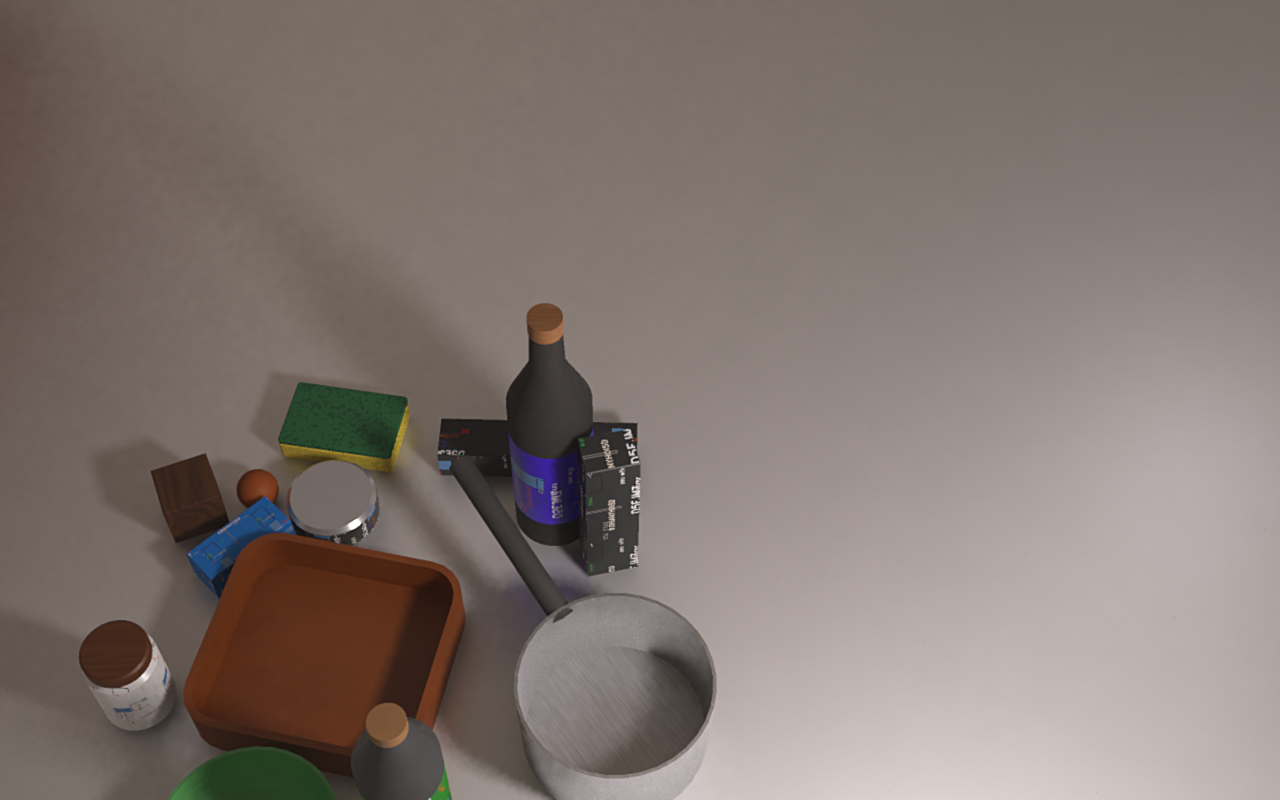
**Question:** Give the depth of the jar at pixel (127, 675) relative to the camera.
Options: 7.5 feet | 4.3 feet
**Answer:** 4.3 feet

**Question:** Not the pixel distance, the real one: how far is the tray at pixel (322, 647) from the box at pixel (232, 541)?
Options: 0.2 feet | 0.4 feet | 0.9 feet | 0.1 feet
**Answer:** 0.4 feet

**Question:** I'd like to know the distance between the point at (370, 798) and the point at (1218, 765).
Options: 0.3 feet | 2.4 feet | 0.6 feet | 1.2 feet
**Answer:** 2.4 feet

**Question:** Where along the depth axis is the tray at pixel (322, 647), counting from the camera?
Options: 2.7 feet | 1.6 feet | 4.7 feet
**Answer:** 4.7 feet

**Question:** What's the range from the camera to the cube at pixel (190, 498)?
Options: 4.8 feet | 1.4 feet | 2.6 feet | 0.8 feet
**Answer:** 4.8 feet

**Question:** For this image, determine the depth of the box at pixel (232, 541).
Options: 8.6 feet | 4.8 feet | 15.5 feet | 28.0 feet
**Answer:** 4.8 feet

**Question:** At what distance from the camera does the point at (555, 420) appear?
Options: 4.4 feet | 0.9 feet | 1.5 feet | 2.6 feet
**Answer:** 4.4 feet

**Question:** For the point at (1218, 765) and the point at (370, 798), how much farther from the camera is the first?
Options: 0.6 feet | 1.7 feet | 1.0 feet
**Answer:** 0.6 feet

